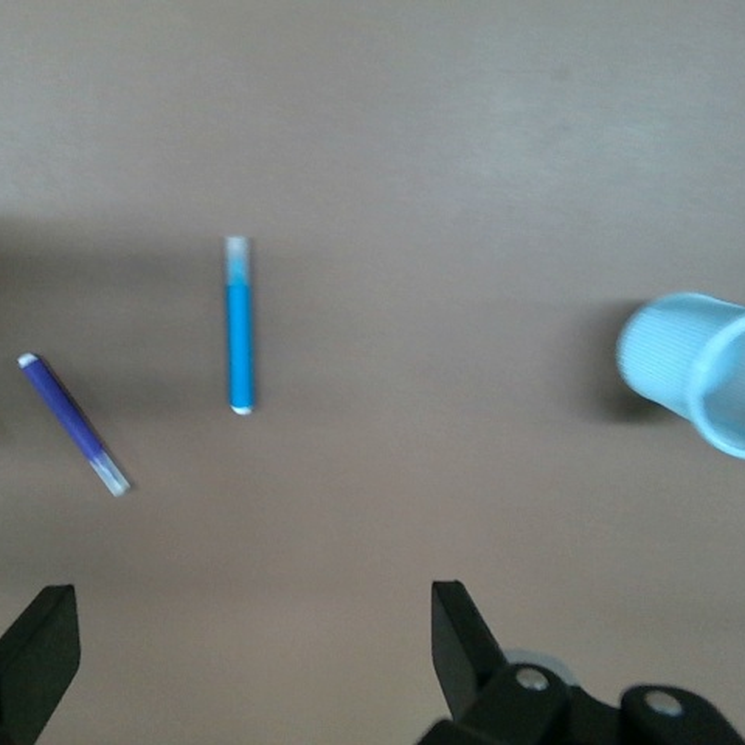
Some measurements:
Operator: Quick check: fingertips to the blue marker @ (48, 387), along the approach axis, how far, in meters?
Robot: approx. 0.309 m
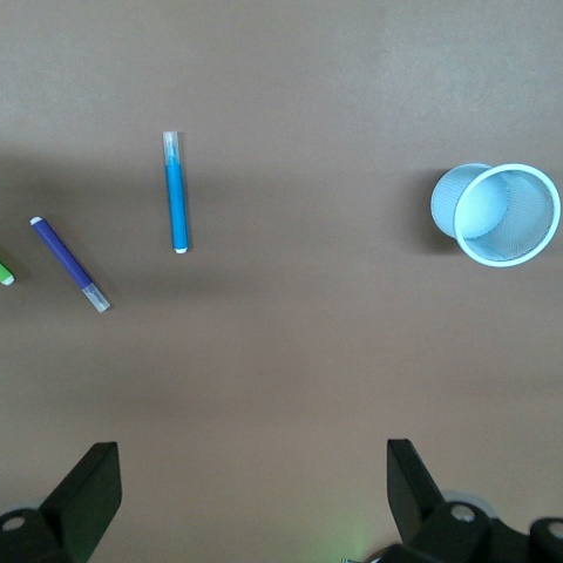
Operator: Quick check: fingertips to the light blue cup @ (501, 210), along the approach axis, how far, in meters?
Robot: approx. 0.325 m
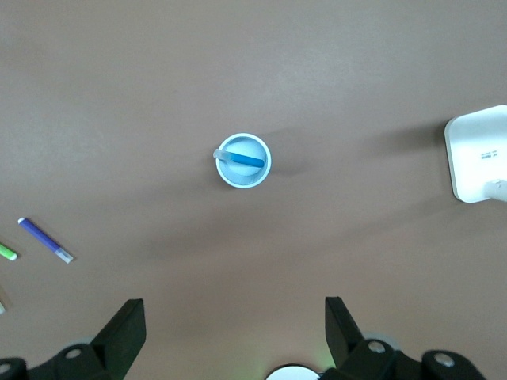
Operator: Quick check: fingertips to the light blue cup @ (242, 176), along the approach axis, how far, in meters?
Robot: approx. 0.426 m
